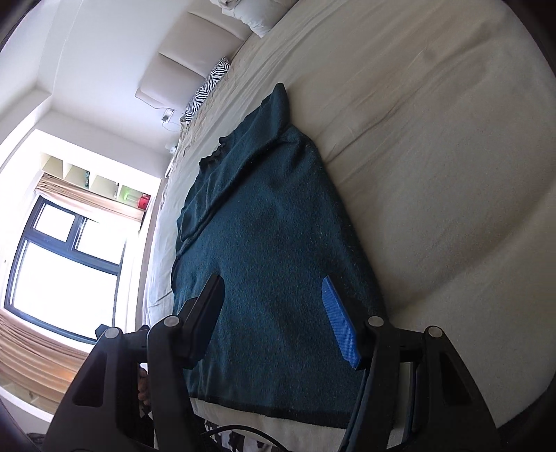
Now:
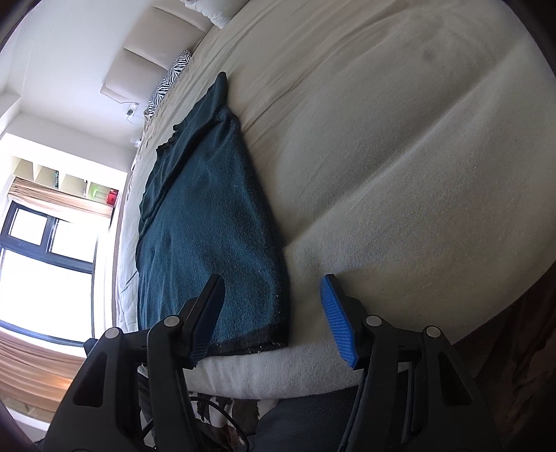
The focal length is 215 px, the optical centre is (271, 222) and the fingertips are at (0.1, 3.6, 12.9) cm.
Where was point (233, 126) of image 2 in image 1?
[311, 153]
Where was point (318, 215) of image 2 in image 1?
[434, 291]
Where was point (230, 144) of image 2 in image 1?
[313, 177]
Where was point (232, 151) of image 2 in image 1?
[317, 188]
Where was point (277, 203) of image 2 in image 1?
[384, 268]
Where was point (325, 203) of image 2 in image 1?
[444, 278]
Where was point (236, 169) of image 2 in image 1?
[325, 213]
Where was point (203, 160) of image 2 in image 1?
[267, 188]
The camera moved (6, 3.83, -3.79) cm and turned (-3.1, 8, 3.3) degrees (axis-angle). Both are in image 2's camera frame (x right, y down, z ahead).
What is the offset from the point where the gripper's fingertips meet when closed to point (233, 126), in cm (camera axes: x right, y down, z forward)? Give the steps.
Same point in image 1: (311, 153)
Lens distortion: too large to triangulate
Depth ≈ 27.0 cm
Right of the camera ≈ -5.2 cm
Down from the camera ≈ -13.2 cm
Offset = (right, down, depth) - fingertips = (-5.2, -13.2, 27.0) - (0.1, 3.6, 12.9) = (-5.3, -16.8, 14.1) cm
If I closed now, would that point be between the fingertips? no
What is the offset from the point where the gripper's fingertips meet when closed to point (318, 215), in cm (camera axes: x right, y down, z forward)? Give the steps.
Same point in image 1: (434, 291)
Lens distortion: too large to triangulate
Depth ≈ 15.6 cm
Right of the camera = (x - centre x) × depth / focal length = (318 - 271) × 15.6 / 215 = 3.4 cm
Down from the camera = (y - centre y) × depth / focal length = (215 - 222) × 15.6 / 215 = -0.5 cm
Offset = (right, down, depth) - fingertips = (3.4, -0.5, 15.6) - (0.1, 3.6, 12.9) = (3.3, -4.1, 2.7) cm
If I closed now, would that point be between the fingertips? no
